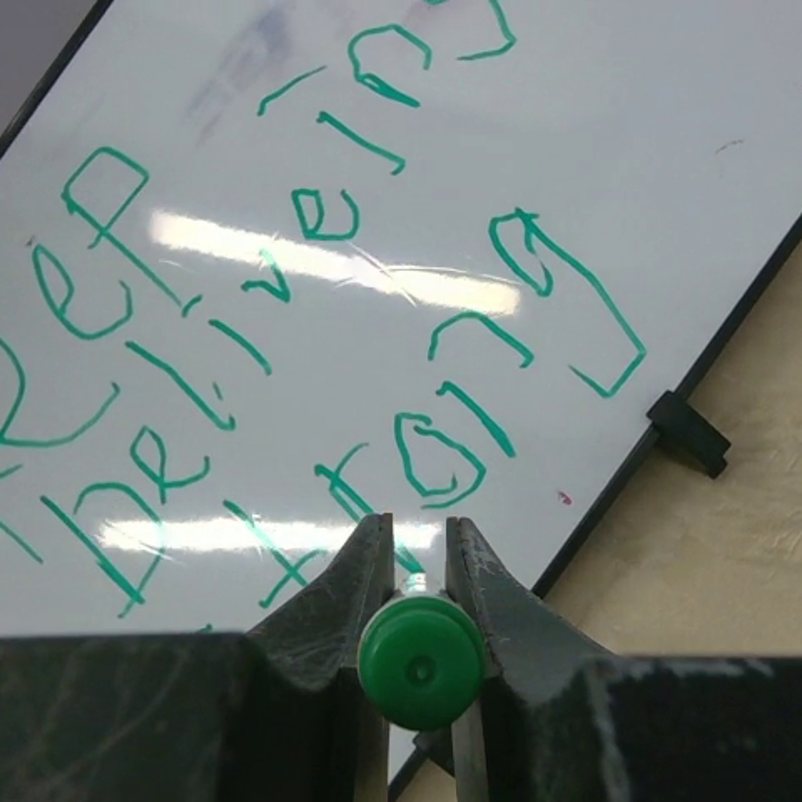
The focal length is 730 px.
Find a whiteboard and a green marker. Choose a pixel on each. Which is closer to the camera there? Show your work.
Whiteboard: pixel (358, 241), depth ≈ 29.9 cm
Green marker: pixel (421, 642), depth ≈ 7.7 cm
Comparison: 7.7 < 29.9
Answer: green marker
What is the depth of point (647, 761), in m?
0.035
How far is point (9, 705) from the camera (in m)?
0.035
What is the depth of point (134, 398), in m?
0.296
